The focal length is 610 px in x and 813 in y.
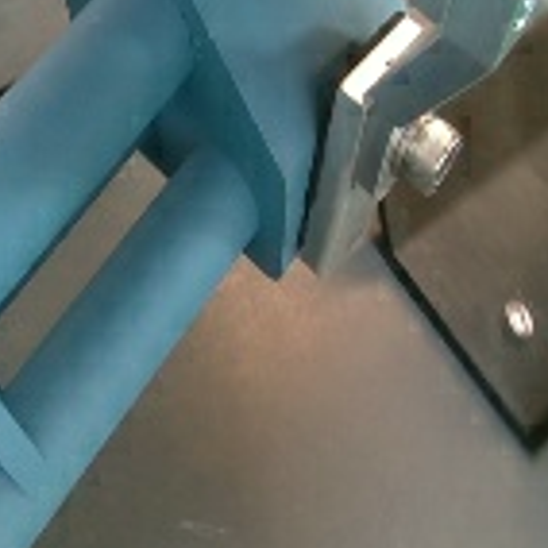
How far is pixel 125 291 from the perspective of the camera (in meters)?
0.11

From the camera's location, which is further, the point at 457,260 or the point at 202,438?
the point at 457,260

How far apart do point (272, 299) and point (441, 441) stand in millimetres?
75

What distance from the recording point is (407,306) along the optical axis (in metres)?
0.26

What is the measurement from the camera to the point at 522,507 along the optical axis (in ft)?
0.76

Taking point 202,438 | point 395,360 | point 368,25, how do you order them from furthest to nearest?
point 395,360 → point 202,438 → point 368,25

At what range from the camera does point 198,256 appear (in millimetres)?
122

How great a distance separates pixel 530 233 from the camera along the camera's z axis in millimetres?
280

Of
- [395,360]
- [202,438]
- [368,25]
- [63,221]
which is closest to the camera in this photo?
[63,221]

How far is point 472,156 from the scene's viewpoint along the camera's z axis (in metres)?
0.28

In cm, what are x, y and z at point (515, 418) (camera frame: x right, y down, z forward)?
(8.8, 4.0, 24.1)

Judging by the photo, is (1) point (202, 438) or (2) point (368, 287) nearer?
(1) point (202, 438)

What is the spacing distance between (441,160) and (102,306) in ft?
0.22

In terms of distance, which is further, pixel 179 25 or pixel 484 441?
pixel 484 441

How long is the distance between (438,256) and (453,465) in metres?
0.07

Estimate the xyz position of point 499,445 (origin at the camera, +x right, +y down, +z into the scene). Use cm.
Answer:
(8.3, 4.8, 24.1)

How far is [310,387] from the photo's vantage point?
0.24 m

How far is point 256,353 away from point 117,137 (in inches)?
5.53

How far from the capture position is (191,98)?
12.6 centimetres

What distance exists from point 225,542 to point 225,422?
0.107 ft

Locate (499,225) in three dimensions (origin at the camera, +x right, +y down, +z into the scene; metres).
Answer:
(0.097, -0.016, 0.280)

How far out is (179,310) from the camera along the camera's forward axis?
0.393 ft

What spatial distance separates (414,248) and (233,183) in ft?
0.51
